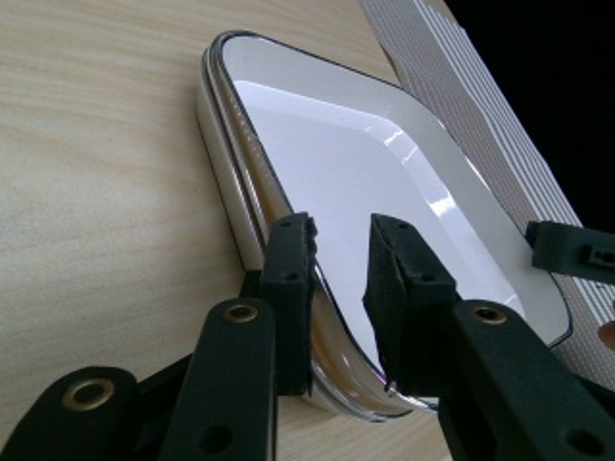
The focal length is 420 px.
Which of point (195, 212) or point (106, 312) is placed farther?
point (195, 212)

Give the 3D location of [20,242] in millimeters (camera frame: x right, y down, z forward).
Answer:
(-72, 3, 103)

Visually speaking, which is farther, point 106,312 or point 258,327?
point 106,312

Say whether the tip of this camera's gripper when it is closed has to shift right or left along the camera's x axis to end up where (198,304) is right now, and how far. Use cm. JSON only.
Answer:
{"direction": "left", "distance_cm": 4.3}

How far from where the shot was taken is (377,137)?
0.237m

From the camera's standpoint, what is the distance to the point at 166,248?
13.0 centimetres

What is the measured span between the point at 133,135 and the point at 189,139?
22 mm

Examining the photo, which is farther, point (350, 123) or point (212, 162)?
point (350, 123)

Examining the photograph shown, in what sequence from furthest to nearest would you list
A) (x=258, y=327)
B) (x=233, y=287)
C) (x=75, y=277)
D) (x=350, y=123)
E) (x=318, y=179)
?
1. (x=350, y=123)
2. (x=318, y=179)
3. (x=233, y=287)
4. (x=75, y=277)
5. (x=258, y=327)

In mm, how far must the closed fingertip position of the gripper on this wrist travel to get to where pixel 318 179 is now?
81

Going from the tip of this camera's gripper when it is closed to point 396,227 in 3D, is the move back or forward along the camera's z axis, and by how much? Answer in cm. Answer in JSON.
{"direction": "back", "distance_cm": 1.9}

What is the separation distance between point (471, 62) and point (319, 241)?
0.475 meters

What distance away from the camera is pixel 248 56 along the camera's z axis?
6.99 inches

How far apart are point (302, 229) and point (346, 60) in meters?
0.222

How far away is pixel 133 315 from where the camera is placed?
0.114 m

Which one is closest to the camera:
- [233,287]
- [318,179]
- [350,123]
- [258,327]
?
[258,327]

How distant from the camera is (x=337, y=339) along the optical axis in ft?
0.300

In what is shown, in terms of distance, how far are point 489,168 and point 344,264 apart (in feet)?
0.846

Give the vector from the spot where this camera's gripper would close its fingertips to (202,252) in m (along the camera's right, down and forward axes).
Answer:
(-0.044, 0.001, 0.025)

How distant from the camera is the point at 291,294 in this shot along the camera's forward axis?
0.246ft

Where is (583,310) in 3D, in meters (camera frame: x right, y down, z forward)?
(0.236, 0.068, 0.355)

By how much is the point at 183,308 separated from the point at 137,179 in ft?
0.147

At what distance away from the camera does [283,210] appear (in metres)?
0.111

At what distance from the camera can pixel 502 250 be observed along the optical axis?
217 millimetres

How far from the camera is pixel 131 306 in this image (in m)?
0.115

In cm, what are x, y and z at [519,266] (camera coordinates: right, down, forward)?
(10.8, 1.8, 21.3)

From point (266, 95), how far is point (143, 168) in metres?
0.077
